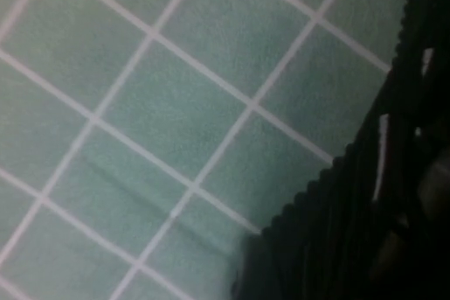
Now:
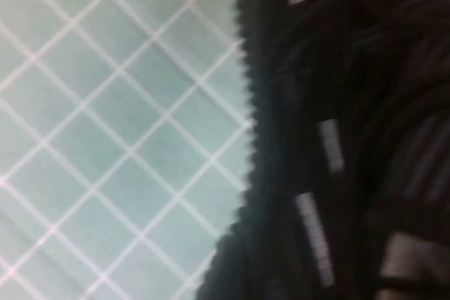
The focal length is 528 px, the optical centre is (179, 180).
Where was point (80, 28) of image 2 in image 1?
out of view
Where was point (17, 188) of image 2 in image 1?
[205, 183]
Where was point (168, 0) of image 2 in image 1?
out of view
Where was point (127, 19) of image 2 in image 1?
out of view
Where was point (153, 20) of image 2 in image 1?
out of view
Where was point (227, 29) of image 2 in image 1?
out of view
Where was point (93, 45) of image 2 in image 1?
out of view
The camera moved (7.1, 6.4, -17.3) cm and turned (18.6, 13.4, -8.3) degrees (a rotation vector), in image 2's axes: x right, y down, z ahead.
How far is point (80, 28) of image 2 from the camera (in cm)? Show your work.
In image 1: out of view, so can't triangulate
Estimated depth: about 40.6 cm
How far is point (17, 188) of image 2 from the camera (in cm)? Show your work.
In image 1: (205, 183)
Lens distortion: small
Without the rotation = (205, 183) rotated by (-18.6, -13.4, 8.3) degrees = (64, 357)
Shift in y = 357 - 188 = 169 px
Pixels from centre = 357 - 180 = 177 px
Depth = (focal length * move down - pixels from centre * move ahead) / shift = (528 * 6.4 - 177 * (-17.3)) / 169 = (3379.2 - (-3062.1)) / 169 = 6441.3 / 169 = 38.1 cm
